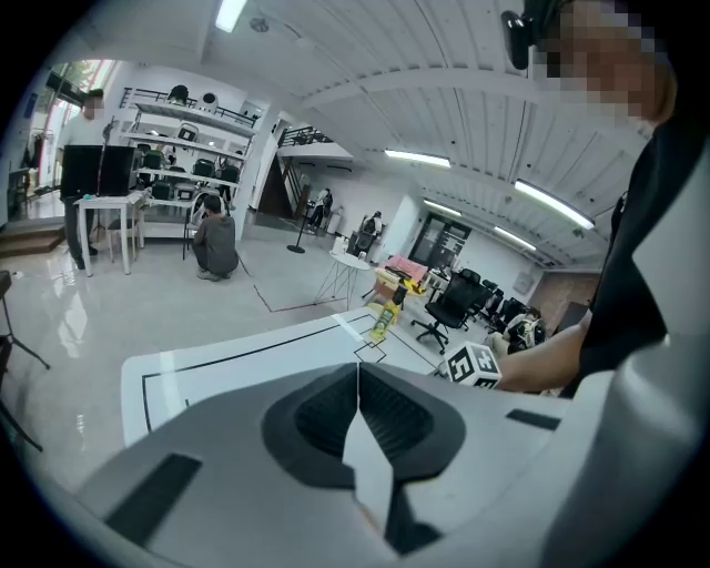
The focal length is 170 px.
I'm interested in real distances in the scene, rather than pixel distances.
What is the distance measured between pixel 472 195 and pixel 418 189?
5.004ft

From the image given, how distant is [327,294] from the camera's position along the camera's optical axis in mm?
2352

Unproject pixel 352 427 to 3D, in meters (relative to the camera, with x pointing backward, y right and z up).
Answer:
(-0.267, -0.007, -0.281)

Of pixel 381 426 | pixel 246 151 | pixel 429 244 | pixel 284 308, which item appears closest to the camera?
pixel 381 426

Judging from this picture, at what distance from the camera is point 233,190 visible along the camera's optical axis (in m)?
2.401

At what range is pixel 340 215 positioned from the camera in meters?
5.097

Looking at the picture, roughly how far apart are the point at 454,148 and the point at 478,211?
2.448m

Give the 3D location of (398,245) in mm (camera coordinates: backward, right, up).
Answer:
(-5074, 1344, 1175)

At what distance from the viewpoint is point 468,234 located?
14.179ft

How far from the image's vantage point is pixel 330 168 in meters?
5.039

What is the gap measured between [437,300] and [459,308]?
1.253ft

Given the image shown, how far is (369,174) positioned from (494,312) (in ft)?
18.629

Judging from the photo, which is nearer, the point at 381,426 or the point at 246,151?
the point at 381,426

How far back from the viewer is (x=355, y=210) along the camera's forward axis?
490.2 centimetres

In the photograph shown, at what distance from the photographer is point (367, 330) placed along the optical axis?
59.1cm

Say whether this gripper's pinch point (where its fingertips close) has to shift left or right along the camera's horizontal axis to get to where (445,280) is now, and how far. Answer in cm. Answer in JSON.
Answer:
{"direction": "right", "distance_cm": 178.5}

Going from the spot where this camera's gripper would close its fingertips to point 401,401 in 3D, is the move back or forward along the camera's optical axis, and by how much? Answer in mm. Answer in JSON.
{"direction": "back", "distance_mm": 33}

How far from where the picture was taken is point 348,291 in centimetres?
267.3

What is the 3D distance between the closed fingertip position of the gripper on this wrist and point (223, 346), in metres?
0.359

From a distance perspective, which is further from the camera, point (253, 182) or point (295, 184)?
point (295, 184)

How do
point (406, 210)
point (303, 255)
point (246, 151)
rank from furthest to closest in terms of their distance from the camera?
1. point (406, 210)
2. point (303, 255)
3. point (246, 151)

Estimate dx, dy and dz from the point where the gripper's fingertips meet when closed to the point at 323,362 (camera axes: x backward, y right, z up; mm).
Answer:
(-280, -88, -143)

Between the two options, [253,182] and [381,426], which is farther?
[253,182]

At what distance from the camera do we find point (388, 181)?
4270 millimetres

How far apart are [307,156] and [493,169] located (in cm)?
541.6

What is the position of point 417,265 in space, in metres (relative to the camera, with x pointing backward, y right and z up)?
(-2.701, 1.036, 0.295)

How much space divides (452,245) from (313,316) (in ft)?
15.200
